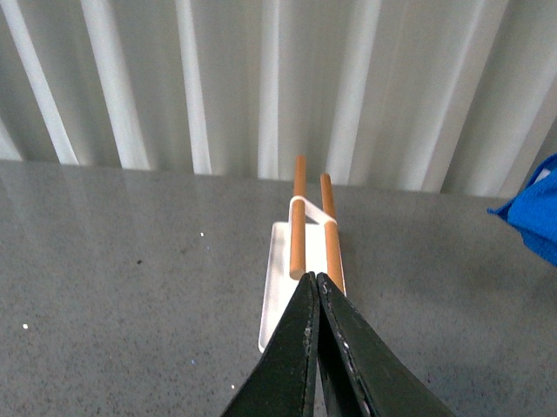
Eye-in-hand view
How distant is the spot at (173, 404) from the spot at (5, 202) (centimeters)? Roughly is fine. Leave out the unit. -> 53
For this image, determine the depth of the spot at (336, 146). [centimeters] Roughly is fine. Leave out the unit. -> 69
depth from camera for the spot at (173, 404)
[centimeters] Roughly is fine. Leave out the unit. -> 33
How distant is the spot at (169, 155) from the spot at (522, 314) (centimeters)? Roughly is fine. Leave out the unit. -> 70
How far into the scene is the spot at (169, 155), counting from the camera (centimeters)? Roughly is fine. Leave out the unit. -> 77
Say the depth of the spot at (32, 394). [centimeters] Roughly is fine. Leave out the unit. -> 33
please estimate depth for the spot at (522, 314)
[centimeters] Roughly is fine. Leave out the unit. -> 45
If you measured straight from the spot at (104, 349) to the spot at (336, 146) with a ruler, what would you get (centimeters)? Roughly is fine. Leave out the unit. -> 52
